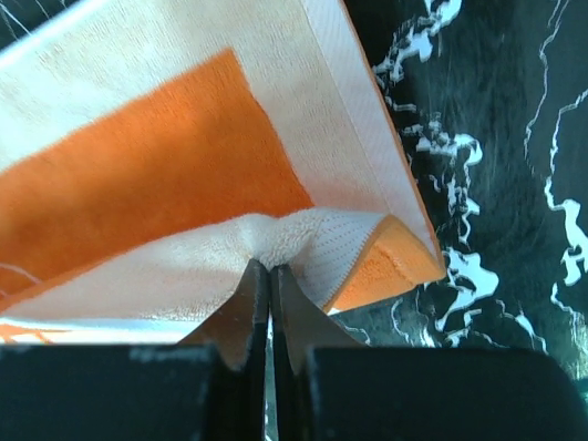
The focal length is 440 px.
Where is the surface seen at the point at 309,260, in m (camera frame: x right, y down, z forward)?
(0.005, 0.014, 0.147)

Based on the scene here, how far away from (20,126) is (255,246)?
16.3 centimetres

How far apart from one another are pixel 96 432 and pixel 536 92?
8.51 inches

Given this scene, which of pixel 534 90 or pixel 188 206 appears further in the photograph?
pixel 188 206

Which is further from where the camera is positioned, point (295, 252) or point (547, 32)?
point (547, 32)

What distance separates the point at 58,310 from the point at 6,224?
10.9cm

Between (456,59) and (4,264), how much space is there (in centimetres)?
29.0

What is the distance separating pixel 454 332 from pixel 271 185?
0.145 meters

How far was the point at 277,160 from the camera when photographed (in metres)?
0.216

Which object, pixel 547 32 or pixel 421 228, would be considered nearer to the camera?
pixel 547 32

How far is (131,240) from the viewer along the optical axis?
9.83 inches

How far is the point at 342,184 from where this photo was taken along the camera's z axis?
0.217 metres

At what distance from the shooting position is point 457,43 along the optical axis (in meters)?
0.187

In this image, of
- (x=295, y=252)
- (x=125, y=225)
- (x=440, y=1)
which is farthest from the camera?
(x=125, y=225)

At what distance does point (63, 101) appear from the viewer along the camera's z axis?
8.44 inches

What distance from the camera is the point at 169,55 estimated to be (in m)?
0.199

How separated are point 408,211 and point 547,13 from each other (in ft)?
0.331

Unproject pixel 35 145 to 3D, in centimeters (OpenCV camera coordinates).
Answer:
(-14.1, -4.1, 22.9)

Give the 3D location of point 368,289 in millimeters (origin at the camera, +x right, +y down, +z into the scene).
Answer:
(35, 33, 211)

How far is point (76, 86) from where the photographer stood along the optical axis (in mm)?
210

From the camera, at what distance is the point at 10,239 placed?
0.263m

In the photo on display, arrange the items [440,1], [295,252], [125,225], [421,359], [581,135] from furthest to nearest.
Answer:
[125,225]
[581,135]
[440,1]
[295,252]
[421,359]

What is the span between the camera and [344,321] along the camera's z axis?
0.891 feet
